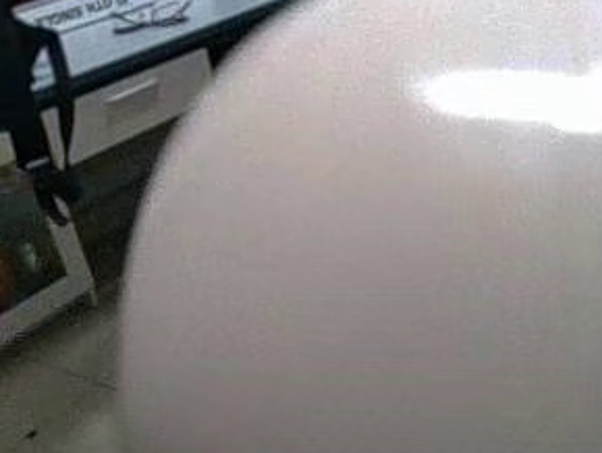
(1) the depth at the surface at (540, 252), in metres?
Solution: About 0.061 m.
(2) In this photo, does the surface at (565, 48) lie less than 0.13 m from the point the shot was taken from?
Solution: Yes.
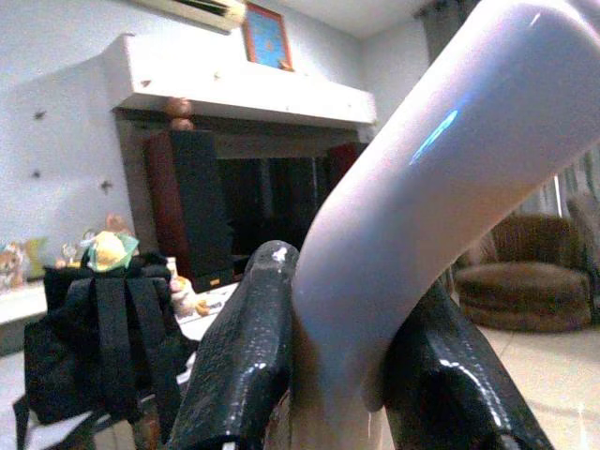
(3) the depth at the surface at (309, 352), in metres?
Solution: About 0.067 m.
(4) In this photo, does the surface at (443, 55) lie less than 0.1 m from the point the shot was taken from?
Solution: Yes.
